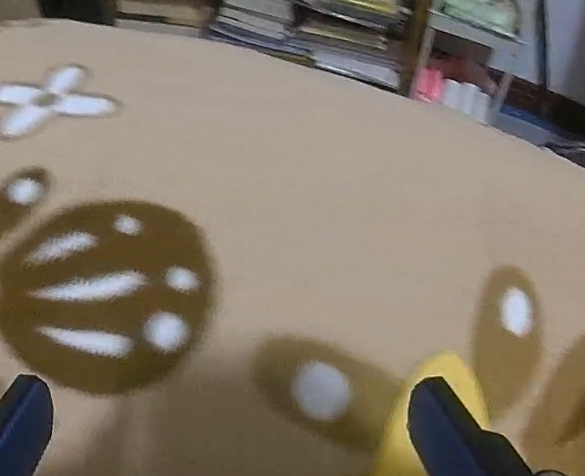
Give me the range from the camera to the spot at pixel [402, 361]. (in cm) 23.0 cm.
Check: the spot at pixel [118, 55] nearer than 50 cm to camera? Yes.
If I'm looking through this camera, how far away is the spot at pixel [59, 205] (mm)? 258 mm.
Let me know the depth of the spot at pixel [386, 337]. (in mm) 238 mm.
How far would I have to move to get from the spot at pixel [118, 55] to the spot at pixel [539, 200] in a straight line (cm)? 35.3 cm.
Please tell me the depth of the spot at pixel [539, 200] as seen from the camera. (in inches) 12.9 in.
